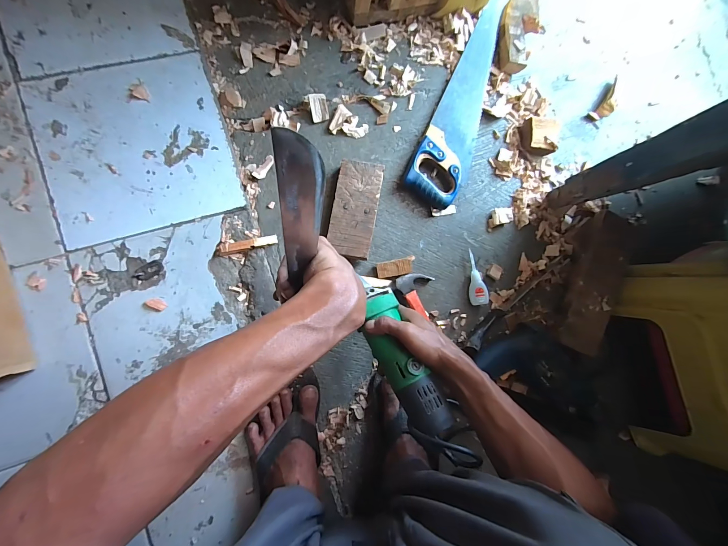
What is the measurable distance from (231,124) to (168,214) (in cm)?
19.9

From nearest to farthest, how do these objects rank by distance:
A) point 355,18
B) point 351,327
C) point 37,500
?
1. point 37,500
2. point 351,327
3. point 355,18

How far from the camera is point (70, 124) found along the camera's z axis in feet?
1.681

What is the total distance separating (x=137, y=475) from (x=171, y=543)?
0.481 meters

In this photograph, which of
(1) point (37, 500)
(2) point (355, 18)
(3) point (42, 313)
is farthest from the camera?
(2) point (355, 18)

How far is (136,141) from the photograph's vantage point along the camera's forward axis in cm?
52.7

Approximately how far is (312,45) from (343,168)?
10.11 inches

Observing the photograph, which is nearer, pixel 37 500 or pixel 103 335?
pixel 37 500

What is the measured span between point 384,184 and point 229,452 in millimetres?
546

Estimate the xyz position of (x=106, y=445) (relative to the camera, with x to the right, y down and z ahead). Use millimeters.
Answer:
(-146, 98, 176)

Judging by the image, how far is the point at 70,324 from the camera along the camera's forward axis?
49.0cm

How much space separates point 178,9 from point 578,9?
2.666 ft

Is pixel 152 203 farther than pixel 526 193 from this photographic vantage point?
No

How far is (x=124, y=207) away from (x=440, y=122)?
1.929 feet

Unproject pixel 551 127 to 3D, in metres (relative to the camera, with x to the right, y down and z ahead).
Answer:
(0.370, -0.287, 0.611)

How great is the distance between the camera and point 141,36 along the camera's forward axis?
1.775 ft

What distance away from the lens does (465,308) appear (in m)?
0.599

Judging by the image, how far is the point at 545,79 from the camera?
2.124 ft

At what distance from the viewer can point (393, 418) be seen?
52.8cm

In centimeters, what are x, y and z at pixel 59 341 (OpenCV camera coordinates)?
(-47.7, 10.7, 48.6)

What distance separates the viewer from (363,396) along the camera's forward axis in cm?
56.3

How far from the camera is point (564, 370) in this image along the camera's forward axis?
0.584 meters

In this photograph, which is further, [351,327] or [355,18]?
[355,18]
